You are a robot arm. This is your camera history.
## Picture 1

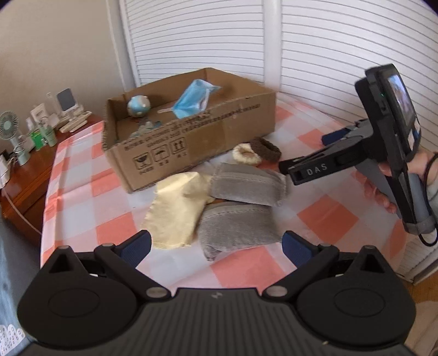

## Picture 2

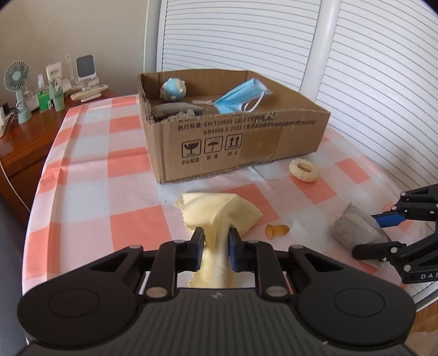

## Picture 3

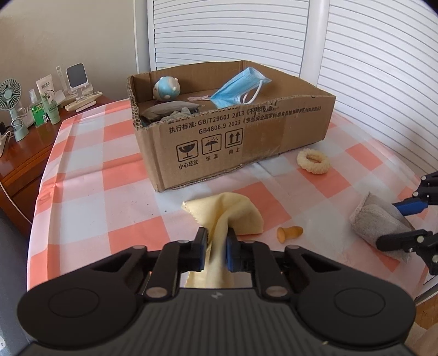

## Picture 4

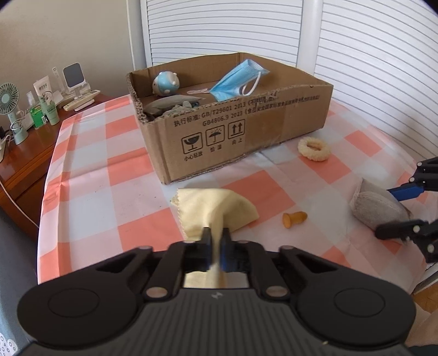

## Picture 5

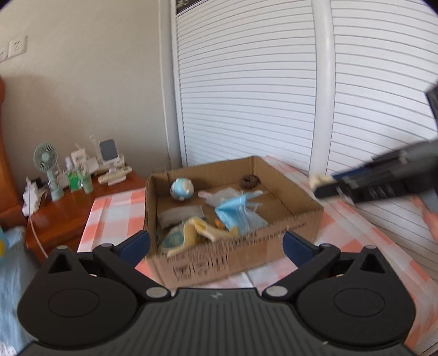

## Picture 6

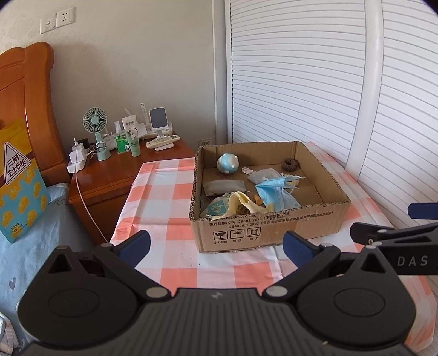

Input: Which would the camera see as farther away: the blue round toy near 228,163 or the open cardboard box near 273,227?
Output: the blue round toy
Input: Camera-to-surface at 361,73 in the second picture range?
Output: around 347 millimetres
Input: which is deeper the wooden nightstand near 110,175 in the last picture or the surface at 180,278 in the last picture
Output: the wooden nightstand near 110,175 in the last picture
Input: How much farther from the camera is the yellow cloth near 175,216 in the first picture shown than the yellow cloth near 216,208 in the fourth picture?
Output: 65 millimetres
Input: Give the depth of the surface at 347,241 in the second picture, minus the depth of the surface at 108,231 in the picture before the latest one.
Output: -180 millimetres
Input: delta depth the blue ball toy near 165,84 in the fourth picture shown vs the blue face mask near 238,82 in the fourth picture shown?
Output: around 41 millimetres
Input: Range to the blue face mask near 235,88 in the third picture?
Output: around 268 millimetres
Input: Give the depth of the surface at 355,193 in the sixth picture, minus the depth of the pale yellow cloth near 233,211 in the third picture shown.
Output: 253 millimetres
